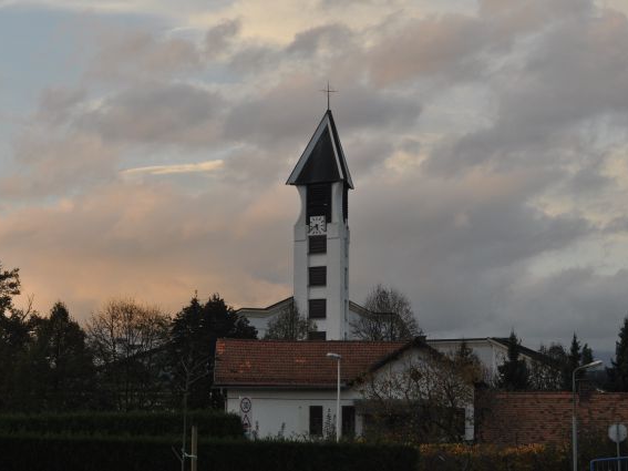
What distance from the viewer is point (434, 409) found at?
4510 cm

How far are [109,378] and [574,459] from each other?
33576 mm

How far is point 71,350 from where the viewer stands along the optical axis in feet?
202

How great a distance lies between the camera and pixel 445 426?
44.8 metres

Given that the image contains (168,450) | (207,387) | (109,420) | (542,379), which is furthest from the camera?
(542,379)

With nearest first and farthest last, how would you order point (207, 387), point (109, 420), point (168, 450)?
1. point (168, 450)
2. point (109, 420)
3. point (207, 387)

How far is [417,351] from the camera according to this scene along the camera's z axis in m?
49.7

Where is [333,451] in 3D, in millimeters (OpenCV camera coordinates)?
(603, 6532, 33781)

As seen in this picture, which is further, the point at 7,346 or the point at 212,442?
the point at 7,346

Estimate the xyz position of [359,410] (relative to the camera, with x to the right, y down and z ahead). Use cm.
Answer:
(198, 763, 4872)

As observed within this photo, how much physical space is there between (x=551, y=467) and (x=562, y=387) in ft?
127

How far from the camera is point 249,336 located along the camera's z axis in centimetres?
7025

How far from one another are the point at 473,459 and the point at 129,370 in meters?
31.8

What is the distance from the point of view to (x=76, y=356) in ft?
197

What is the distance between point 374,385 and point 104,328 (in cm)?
2452

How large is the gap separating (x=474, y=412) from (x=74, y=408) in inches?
896

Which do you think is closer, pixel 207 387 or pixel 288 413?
pixel 288 413

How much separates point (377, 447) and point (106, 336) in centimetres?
3606

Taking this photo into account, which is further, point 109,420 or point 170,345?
point 170,345

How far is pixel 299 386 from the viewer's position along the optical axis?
5084 centimetres

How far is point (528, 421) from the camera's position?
47.0 meters

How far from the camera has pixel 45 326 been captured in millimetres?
64992

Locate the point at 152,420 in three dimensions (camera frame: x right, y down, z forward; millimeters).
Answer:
(-5759, 6588, 39778)
